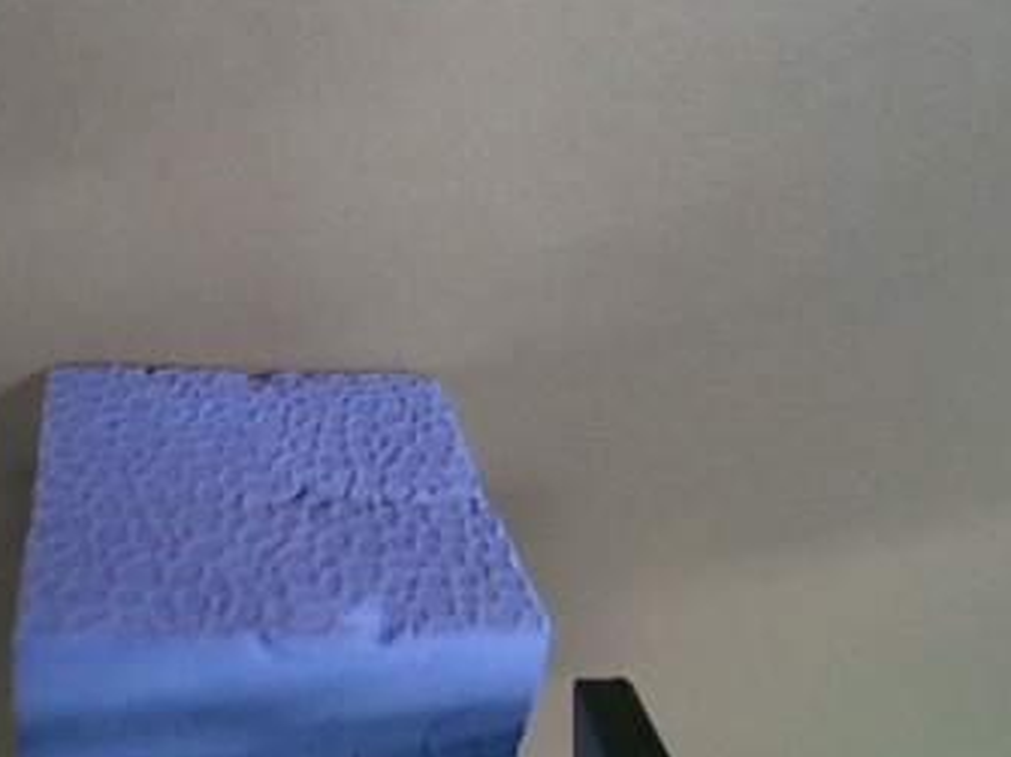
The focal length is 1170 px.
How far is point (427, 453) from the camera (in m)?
0.159
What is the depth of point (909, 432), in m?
0.196
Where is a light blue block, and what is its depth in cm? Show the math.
Pixel: (288, 637)
Endpoints: (16, 683), (535, 683)
Size in pixels = 535 - 16 = 519 px
Physical size: about 5.6 cm
Depth = focal length * physical size / size in pixels = 1170 * 5.6 / 519 = 12.6 cm
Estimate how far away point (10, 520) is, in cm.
17.7
